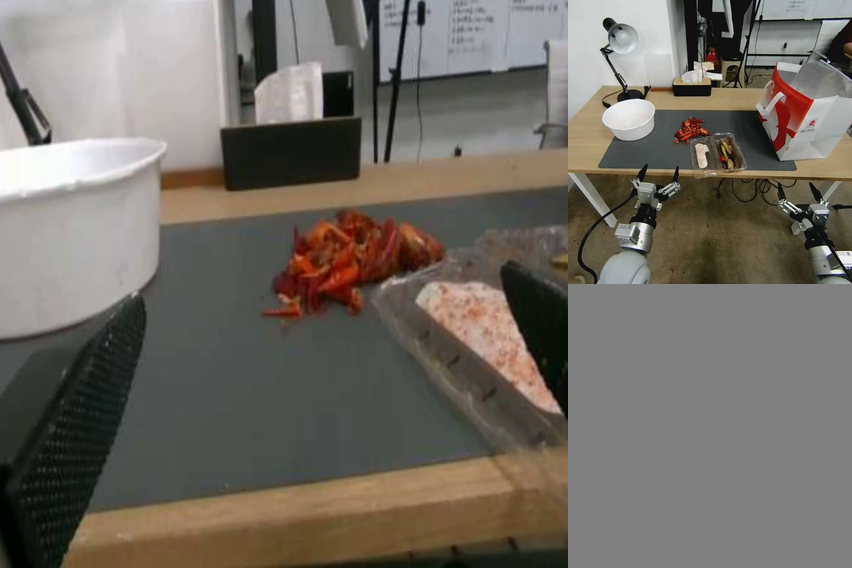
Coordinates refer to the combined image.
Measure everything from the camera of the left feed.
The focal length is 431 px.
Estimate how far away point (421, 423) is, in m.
0.208
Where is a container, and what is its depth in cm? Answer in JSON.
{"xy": [496, 329], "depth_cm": 23.4}
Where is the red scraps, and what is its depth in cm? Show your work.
Pixel: (352, 258)
Endpoints: (286, 266), (443, 254)
Span in the image = √((443 - 286)² + (266 - 254)²) = 157 px
True span ≈ 13.3 cm
Distance from the camera = focal length × true span / span in the image = 431 × 13.3 / 157 = 36.5 cm
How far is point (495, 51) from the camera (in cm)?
249.6
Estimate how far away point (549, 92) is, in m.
1.868
